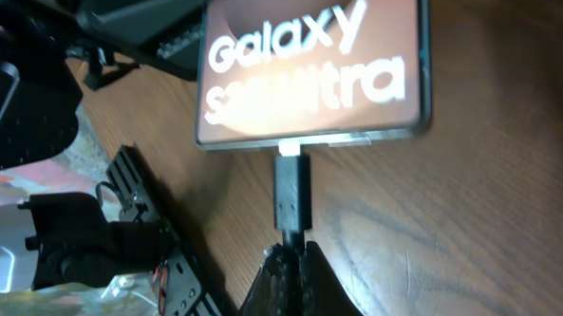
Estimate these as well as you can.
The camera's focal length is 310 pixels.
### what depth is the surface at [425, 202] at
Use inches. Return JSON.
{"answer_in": 10.3}

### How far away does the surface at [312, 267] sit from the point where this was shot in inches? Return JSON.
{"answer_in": 2.9}

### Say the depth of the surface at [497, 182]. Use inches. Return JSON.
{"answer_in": 9.3}

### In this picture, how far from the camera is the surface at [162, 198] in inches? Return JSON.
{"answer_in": 18.0}

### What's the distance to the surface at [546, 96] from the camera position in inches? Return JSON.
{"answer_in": 9.1}

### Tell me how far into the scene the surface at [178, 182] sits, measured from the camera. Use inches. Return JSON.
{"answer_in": 17.5}

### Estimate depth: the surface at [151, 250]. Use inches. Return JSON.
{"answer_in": 14.5}

